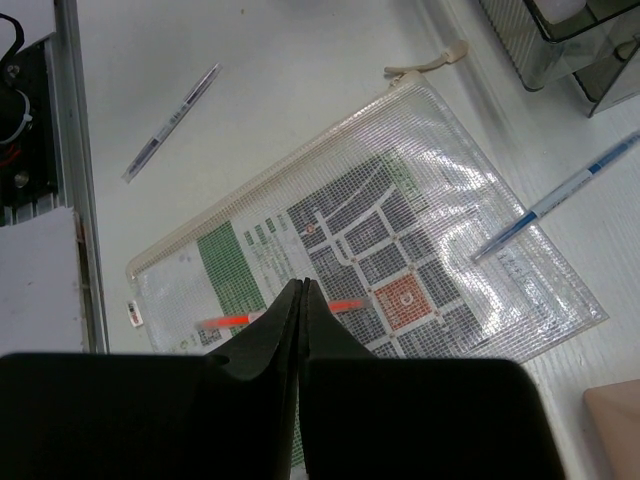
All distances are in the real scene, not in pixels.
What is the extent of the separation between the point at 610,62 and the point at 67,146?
513mm

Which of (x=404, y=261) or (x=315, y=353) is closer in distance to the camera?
(x=315, y=353)

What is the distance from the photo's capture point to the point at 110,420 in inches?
1.20

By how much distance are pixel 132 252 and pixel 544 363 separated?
0.367 meters

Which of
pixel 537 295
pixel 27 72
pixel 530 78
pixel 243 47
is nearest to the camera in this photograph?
pixel 530 78

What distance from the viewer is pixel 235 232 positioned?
0.352 m

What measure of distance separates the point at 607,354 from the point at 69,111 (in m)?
0.571

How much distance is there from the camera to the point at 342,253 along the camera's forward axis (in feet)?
1.050

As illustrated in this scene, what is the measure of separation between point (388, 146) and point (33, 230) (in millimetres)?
390

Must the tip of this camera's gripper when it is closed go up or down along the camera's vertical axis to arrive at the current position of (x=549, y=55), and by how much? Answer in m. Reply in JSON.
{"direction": "up", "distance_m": 0.122}

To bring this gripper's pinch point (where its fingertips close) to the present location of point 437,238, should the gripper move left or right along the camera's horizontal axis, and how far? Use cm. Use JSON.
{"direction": "right", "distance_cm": 9.6}

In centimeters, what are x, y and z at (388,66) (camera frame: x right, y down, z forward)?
(5.9, -15.6, 33.9)

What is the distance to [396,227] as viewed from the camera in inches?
12.28

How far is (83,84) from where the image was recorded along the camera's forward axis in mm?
455

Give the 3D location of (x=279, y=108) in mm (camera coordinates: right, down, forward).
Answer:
(-38, -130, 369)

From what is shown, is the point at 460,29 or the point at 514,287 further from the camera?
the point at 460,29

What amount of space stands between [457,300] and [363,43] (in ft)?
0.801

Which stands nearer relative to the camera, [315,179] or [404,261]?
[404,261]

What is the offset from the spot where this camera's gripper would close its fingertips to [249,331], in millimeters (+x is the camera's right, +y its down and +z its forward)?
(-11, 4, -55)

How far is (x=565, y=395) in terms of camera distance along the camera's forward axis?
260 mm

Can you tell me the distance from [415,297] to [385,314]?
1.03 inches

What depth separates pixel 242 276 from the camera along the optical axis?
0.341m

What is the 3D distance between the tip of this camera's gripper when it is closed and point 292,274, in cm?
18.0

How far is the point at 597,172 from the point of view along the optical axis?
0.277m

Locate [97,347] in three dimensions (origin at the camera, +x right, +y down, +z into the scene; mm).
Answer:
(-215, 98, 375)

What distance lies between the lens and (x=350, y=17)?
36.7 cm

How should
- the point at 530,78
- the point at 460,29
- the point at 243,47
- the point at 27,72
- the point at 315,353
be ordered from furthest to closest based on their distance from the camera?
the point at 27,72 > the point at 243,47 > the point at 460,29 > the point at 530,78 > the point at 315,353
